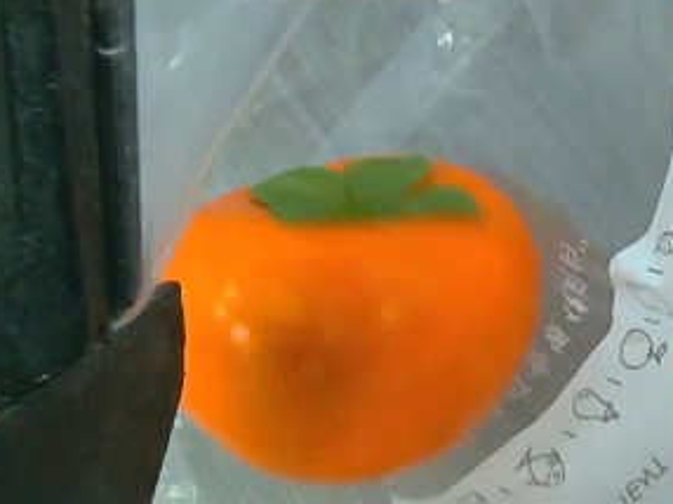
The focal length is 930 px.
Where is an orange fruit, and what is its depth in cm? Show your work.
Pixel: (363, 300)
Endpoints: (341, 167), (380, 477)
Span in the image = sqrt((380 - 341)**2 + (477 - 167)**2) = 312 px
Actual span ~ 6.3 cm
Distance from the camera = focal length * actual span / span in the image = 930 * 6.3 / 312 = 18.8 cm
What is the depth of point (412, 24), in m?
0.35
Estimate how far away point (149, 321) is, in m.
0.14
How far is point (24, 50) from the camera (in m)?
0.08
